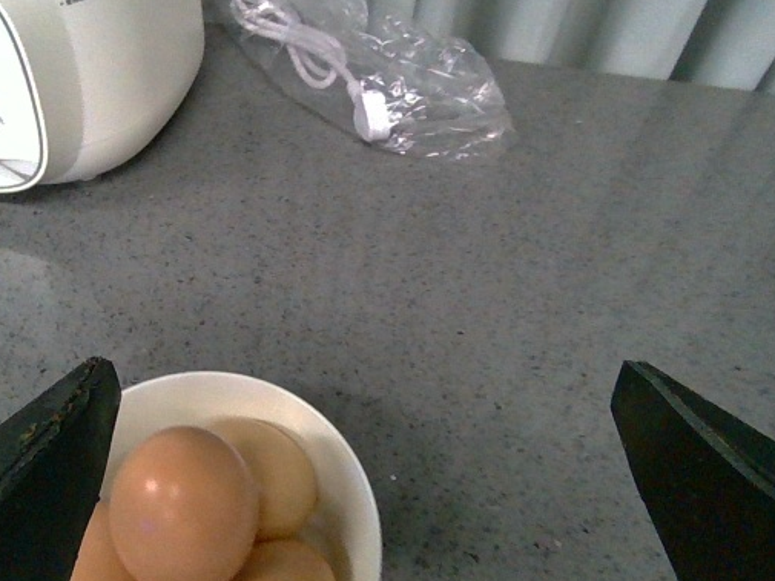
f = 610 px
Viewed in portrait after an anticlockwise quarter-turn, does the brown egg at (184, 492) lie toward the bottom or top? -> bottom
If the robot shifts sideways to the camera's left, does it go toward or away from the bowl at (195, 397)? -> toward
